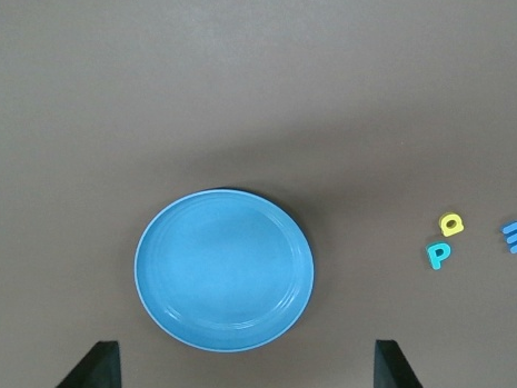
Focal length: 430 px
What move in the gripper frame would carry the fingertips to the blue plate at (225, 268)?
Left by 4.8cm, down by 6.0cm, forward by 32.6cm.
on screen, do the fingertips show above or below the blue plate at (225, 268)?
Below.
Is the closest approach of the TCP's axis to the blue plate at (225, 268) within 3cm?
No.
